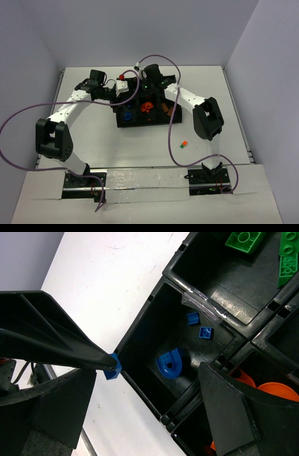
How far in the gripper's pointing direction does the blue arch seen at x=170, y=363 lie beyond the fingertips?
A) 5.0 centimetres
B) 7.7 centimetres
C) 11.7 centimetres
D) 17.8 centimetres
B
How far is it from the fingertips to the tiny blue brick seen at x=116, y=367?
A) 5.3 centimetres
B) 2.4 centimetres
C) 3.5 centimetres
B
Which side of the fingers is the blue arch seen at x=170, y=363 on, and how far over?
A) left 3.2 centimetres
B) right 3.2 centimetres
B
